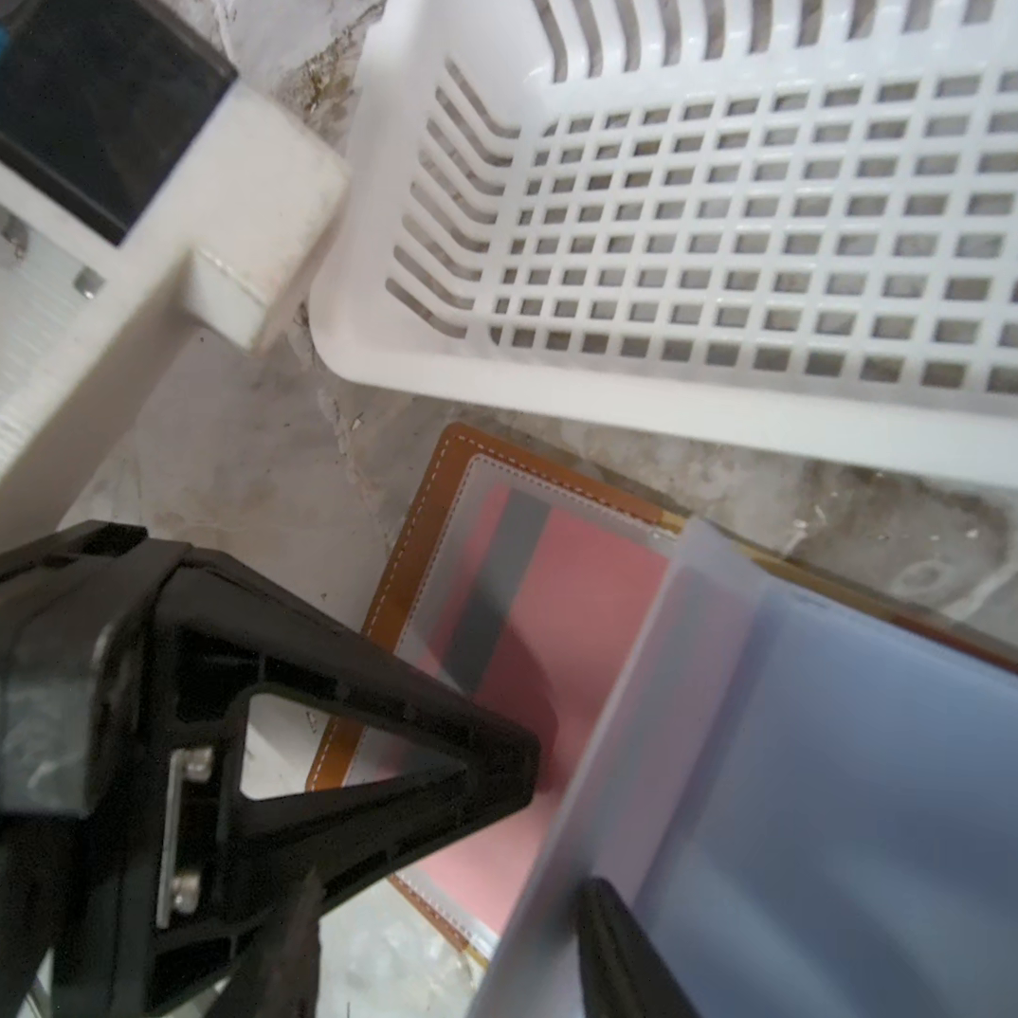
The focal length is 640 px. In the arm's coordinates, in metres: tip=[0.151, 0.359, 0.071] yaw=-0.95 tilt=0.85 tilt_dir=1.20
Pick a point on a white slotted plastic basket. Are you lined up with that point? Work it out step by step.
White slotted plastic basket: at (976, 235)
Where the gripper would land, going straight down: (568, 847)
Gap right in the image ≈ 0.085 m
Gap up in the image ≈ 0.107 m
Image right, in the arm's axes = (cos(yaw), sin(yaw)) = (cos(-0.95), sin(-0.95)) = (0.582, -0.813)
Image up, in the arm's axes = (-sin(yaw), cos(yaw)) = (0.813, 0.582)
Move = gap right × image right + gap up × image up = 0.085 × (0.582, -0.813) + 0.107 × (0.813, 0.582) = (0.136, -0.007) m
Target = tip + move = (0.151, 0.359) + (0.136, -0.007) = (0.287, 0.352) m
Length of the move = √(0.136² + (-0.007)²) = 0.136 m
Lined up (within 0.02 m)? 0.136 ≥ 0.02, so no
